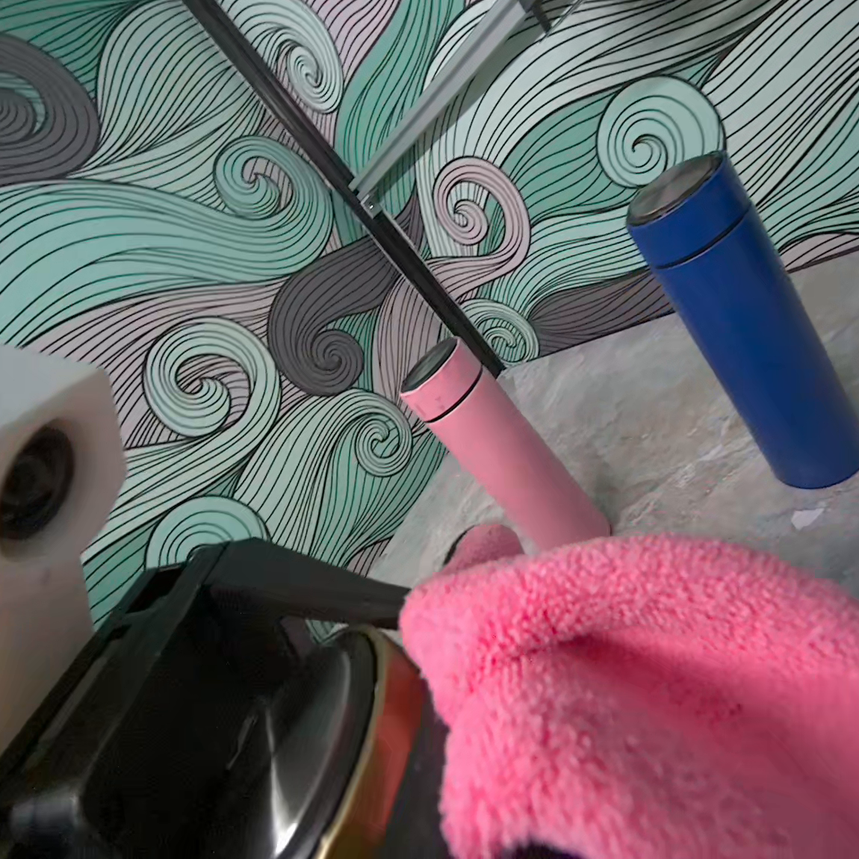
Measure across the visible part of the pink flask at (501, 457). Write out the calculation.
Actual span ≈ 6.0 cm
Edges: (477, 479), (533, 430)
Span in the image = √((533 − 477)² + (479 − 430)²) = 74 px
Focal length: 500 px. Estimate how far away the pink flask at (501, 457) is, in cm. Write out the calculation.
Depth = focal length × actual span ÷ span in the image = 500 × 6.0 ÷ 74 = 40.5 cm
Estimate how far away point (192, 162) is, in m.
0.72
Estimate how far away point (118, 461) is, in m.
0.10
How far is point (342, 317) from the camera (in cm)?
84.2
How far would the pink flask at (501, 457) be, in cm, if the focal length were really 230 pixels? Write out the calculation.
Depth = focal length × actual span ÷ span in the image = 230 × 6.0 ÷ 74 = 18.6 cm
